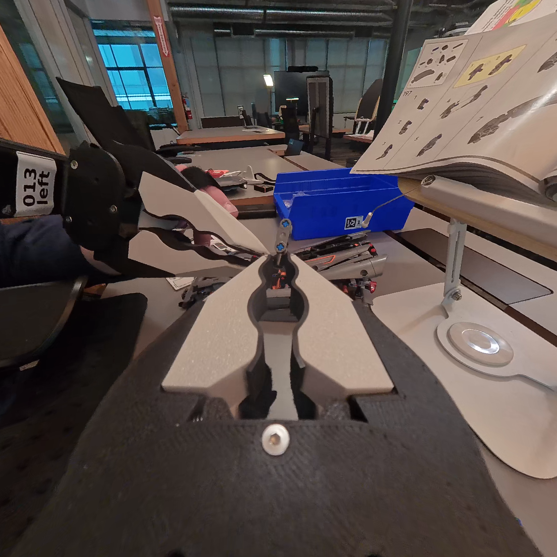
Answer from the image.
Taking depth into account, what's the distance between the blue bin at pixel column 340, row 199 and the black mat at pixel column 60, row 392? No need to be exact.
Between the blue bin at pixel column 340, row 199 and the black mat at pixel column 60, row 392, the distance is 50 centimeters.
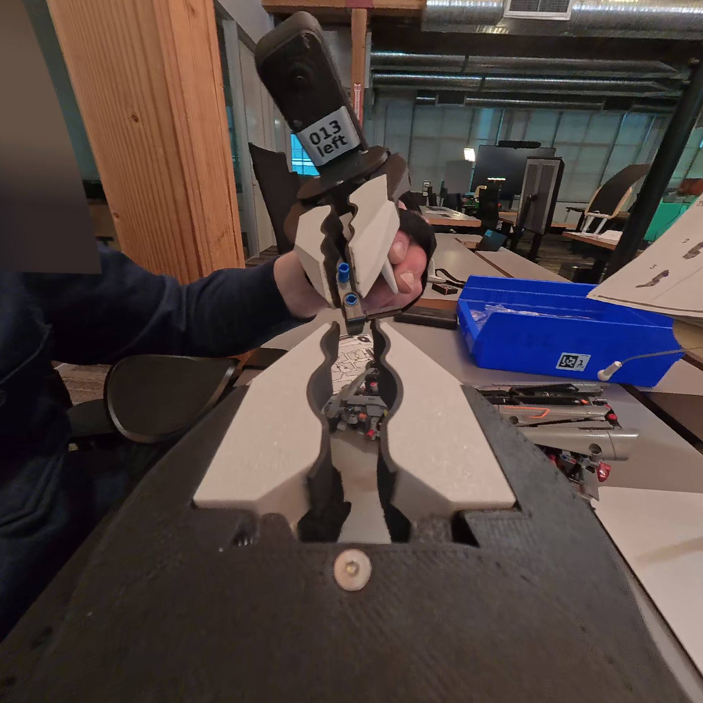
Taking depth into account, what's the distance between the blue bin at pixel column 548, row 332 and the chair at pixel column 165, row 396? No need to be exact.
Between the blue bin at pixel column 548, row 332 and the chair at pixel column 165, row 396, the distance is 49 centimeters.
